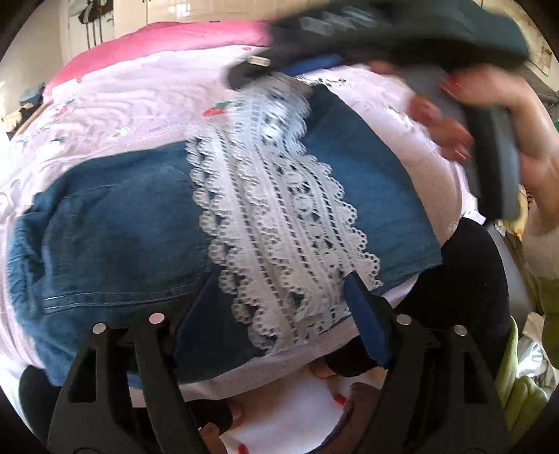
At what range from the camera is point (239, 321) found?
10.4 cm

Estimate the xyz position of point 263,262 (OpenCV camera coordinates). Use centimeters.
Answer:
(-0.9, 2.2, 11.7)

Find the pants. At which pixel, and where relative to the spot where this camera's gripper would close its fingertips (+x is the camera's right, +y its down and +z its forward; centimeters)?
[115,224], offset (-10.2, -3.4, -2.4)

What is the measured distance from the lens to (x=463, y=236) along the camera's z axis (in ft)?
0.645

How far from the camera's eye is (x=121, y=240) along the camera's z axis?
0.334 ft

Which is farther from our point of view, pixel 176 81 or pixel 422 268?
pixel 176 81

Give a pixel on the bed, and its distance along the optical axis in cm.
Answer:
(115, 115), 23.4 cm

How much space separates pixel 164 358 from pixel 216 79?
417 mm

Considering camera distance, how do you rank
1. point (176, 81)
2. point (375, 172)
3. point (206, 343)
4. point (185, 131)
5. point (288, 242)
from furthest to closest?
point (176, 81), point (185, 131), point (375, 172), point (288, 242), point (206, 343)

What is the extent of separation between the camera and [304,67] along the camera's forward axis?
0.139 meters

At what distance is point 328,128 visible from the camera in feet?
0.617

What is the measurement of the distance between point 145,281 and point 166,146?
121 mm

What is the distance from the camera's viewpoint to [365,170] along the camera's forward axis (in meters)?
0.166

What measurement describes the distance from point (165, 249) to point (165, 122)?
0.665 feet

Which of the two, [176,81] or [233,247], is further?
[176,81]

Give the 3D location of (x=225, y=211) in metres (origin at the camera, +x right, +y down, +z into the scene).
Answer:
(-0.033, -0.007, 0.129)

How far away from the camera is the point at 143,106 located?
0.251 meters

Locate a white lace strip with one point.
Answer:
(279,217)

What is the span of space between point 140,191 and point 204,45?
0.689 m

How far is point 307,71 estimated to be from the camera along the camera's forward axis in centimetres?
14.5
